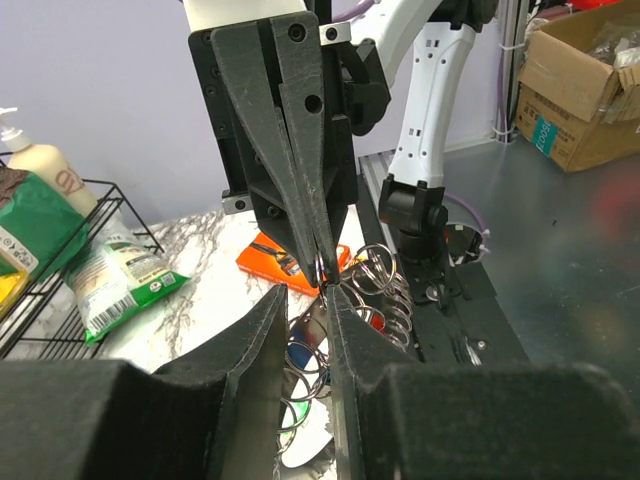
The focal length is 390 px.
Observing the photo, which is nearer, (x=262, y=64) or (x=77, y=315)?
(x=262, y=64)

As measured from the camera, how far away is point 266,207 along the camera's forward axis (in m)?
0.206

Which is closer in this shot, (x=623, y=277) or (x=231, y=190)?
(x=231, y=190)

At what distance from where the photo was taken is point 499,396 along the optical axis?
3.2cm

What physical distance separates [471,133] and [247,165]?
735 mm

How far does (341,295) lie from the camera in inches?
5.18

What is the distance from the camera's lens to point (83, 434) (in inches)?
1.20

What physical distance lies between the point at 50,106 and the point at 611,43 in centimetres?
100.2

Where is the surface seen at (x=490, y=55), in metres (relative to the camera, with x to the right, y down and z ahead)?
(0.308, -0.347, 0.712)

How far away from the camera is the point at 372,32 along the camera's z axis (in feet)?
1.098

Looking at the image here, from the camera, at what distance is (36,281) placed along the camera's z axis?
52.4 centimetres

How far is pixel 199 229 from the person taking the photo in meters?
0.805

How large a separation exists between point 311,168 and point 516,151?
726 millimetres

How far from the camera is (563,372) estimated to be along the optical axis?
34 mm

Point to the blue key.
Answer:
[300,357]

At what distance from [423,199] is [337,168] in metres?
0.317

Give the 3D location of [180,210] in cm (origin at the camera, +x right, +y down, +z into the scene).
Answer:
(-32.1, -7.7, 88.3)

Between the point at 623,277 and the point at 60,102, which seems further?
the point at 60,102
